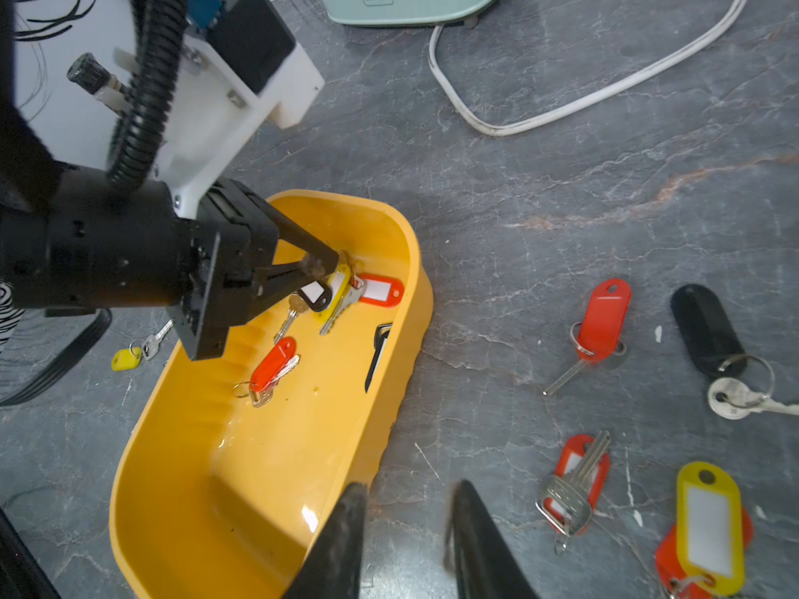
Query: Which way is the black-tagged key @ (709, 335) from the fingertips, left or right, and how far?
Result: Right 6.2 inches.
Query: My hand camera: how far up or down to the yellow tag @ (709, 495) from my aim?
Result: Down 2.3 inches.
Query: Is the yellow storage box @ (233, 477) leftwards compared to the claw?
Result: Yes.
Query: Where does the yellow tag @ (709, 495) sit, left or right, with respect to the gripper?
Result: Right.
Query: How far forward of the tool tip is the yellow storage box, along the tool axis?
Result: Around 4.4 inches.
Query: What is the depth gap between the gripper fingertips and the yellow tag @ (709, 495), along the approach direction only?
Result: Around 1.5 inches.
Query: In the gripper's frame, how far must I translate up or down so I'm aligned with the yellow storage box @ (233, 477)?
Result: Down 5.7 inches.
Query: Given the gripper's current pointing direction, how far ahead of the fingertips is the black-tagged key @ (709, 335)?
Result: Around 3.4 inches.
